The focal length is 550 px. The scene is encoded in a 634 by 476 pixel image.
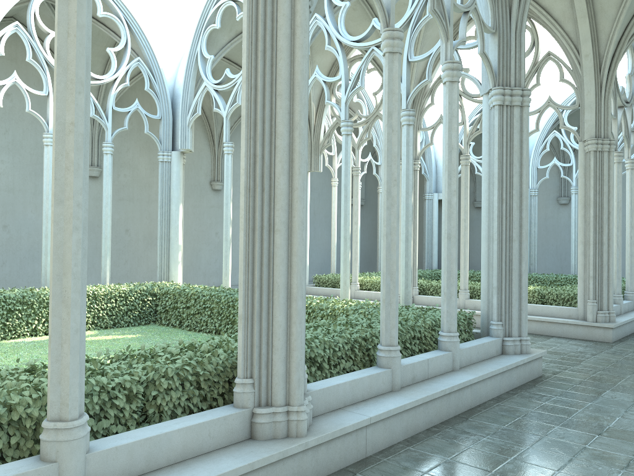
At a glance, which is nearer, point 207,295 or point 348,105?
point 348,105

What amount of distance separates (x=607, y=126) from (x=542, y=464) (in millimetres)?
8798

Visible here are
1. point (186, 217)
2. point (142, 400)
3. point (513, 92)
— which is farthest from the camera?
point (186, 217)

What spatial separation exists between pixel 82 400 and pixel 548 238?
2405 centimetres

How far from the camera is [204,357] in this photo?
4498 millimetres

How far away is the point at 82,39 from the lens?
3.19 meters

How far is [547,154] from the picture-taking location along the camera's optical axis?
24368mm

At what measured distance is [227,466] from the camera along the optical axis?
3.62 meters

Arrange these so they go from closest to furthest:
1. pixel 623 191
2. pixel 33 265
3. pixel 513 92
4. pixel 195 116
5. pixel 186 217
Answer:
pixel 513 92, pixel 195 116, pixel 33 265, pixel 186 217, pixel 623 191

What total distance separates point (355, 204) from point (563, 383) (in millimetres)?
8814

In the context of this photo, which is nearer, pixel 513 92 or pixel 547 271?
pixel 513 92

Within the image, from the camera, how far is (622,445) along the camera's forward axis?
201 inches

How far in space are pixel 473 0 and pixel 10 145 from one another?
41.5 feet

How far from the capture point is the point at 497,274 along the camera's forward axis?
25.1 ft

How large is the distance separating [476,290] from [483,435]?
27.7 ft

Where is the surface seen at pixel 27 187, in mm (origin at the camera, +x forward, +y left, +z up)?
(14962, 7887, 1375)

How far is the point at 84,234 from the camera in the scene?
3251 millimetres

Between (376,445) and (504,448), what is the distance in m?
1.20

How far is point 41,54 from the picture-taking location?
11.2 meters

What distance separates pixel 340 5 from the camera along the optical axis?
32.5ft

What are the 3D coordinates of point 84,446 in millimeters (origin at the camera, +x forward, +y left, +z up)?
(3176, 1345, -1205)

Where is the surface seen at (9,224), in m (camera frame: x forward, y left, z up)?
(14.61, 8.18, 0.37)

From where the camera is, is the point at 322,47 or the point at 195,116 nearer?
the point at 195,116
